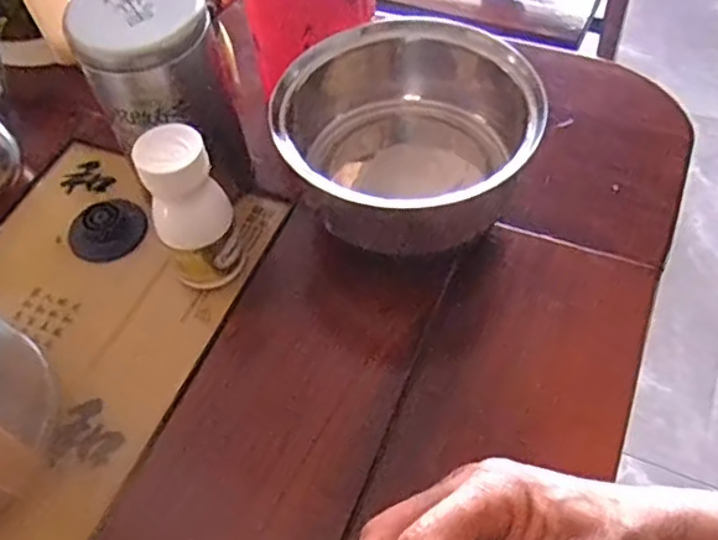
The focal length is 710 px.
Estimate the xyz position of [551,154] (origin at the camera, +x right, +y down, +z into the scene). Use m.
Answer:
(0.139, -0.084, 0.515)

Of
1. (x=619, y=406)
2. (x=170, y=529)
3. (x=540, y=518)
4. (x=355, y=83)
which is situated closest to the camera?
(x=540, y=518)

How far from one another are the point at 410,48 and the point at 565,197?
0.486ft

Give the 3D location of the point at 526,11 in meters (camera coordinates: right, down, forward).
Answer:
(0.255, -0.393, 1.084)

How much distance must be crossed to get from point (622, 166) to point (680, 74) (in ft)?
4.113

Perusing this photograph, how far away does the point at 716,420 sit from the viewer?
113.3cm

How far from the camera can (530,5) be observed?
109.1cm

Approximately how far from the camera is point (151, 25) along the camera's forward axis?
414 mm

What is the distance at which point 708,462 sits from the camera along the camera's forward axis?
1.091 m

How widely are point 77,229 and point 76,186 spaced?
0.170ft

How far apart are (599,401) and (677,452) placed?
75.6 centimetres

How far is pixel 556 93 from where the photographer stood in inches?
21.71

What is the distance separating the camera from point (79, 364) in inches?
18.08

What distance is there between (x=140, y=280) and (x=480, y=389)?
241 mm

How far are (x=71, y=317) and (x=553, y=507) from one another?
334 mm

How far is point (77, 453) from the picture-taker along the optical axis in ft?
1.365

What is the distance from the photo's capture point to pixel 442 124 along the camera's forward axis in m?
0.512

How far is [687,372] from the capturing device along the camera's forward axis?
118.3 cm

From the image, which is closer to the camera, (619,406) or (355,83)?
(619,406)

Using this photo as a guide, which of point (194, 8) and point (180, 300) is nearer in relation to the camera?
point (194, 8)

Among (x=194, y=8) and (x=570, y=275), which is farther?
(x=570, y=275)

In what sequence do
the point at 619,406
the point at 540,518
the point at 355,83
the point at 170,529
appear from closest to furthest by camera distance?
the point at 540,518, the point at 170,529, the point at 619,406, the point at 355,83

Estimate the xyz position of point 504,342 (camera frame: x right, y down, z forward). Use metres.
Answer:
(0.096, 0.048, 0.470)
